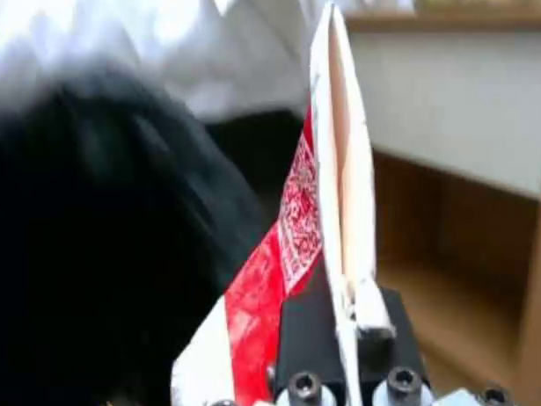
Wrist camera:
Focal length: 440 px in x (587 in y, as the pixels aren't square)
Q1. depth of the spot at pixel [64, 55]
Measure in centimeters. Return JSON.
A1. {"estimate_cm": 56.6}

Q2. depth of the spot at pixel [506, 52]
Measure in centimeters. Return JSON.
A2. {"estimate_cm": 51.0}

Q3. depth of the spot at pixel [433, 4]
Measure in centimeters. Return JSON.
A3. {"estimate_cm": 62.1}

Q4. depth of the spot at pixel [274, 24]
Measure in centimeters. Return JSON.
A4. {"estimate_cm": 66.9}

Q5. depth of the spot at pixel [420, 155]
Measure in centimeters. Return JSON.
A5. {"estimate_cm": 63.9}

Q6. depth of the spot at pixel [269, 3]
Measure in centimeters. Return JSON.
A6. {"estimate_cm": 64.2}

